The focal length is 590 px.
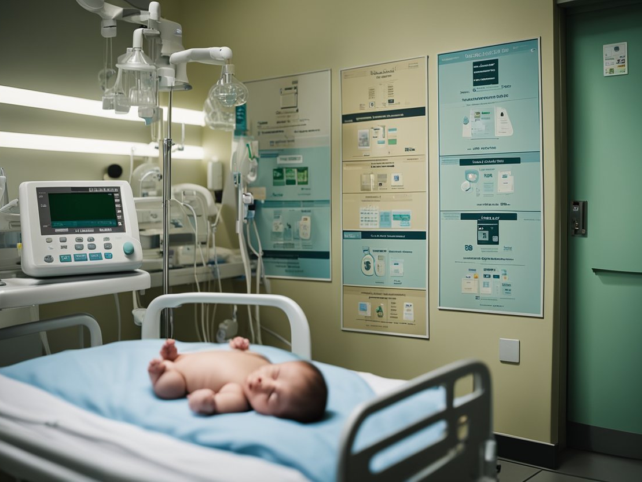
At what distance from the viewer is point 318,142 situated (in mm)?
3293

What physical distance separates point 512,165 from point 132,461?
2121 mm

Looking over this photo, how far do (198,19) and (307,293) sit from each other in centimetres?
188

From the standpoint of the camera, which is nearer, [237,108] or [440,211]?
[440,211]

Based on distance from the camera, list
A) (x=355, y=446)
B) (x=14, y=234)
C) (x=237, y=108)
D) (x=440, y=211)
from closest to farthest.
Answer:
(x=355, y=446)
(x=14, y=234)
(x=440, y=211)
(x=237, y=108)

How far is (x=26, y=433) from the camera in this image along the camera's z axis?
128 centimetres

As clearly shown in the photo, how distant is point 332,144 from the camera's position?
3.24 meters

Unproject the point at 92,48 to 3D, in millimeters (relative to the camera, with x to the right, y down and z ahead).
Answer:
(-1248, -1050, 3234)

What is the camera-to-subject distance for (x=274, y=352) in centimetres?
170

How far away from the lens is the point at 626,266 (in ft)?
8.76

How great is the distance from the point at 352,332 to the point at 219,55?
160 cm

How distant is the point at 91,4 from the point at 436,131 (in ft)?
5.31

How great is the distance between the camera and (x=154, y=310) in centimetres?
205

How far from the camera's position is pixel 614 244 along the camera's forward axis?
2.70m

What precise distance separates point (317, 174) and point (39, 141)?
4.72 feet

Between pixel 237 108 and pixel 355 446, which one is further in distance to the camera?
pixel 237 108

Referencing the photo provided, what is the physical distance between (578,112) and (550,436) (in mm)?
1494

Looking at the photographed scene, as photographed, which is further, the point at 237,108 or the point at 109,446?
the point at 237,108

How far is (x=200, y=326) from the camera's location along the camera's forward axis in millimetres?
3734

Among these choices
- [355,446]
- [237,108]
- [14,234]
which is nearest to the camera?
[355,446]

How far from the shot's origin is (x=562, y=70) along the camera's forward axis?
2.70 metres

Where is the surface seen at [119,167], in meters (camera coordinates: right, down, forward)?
(-1.13, -0.41, 3.30)

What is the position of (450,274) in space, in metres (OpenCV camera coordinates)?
(0.63, 0.17, 2.87)
